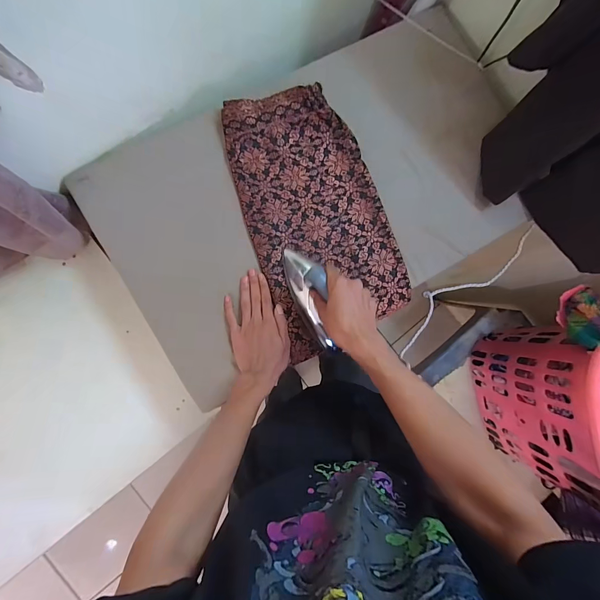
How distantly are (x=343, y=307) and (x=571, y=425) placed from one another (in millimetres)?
576

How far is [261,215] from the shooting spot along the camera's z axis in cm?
58.0

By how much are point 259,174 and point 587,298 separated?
27.04 inches

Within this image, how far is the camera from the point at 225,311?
1.855 ft

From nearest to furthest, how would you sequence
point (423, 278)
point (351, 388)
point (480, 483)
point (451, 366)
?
point (480, 483)
point (351, 388)
point (423, 278)
point (451, 366)

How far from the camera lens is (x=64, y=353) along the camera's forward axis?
28.89 inches

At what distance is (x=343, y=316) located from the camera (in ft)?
1.43

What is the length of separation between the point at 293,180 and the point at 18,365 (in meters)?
0.69

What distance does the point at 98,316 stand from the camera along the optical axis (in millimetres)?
762

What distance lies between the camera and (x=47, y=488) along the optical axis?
729 millimetres

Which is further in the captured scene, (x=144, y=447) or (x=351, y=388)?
(x=144, y=447)

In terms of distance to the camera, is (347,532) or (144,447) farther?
(144,447)

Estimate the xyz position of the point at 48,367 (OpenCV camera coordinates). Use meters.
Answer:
(-0.559, 0.150, 0.718)

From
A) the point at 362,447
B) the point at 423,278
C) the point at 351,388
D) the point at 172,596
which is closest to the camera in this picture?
the point at 172,596

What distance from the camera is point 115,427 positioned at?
2.656ft

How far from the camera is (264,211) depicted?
0.58 m

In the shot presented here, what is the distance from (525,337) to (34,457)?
1.21 metres

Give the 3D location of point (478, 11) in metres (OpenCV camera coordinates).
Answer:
(0.345, -0.558, 0.624)

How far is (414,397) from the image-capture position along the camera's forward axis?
37.8 cm

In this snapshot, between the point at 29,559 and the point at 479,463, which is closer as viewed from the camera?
the point at 479,463

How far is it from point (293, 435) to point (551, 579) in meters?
0.32

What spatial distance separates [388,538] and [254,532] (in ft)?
0.41

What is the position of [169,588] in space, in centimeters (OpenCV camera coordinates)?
(-10.5, 23.2, 26.0)
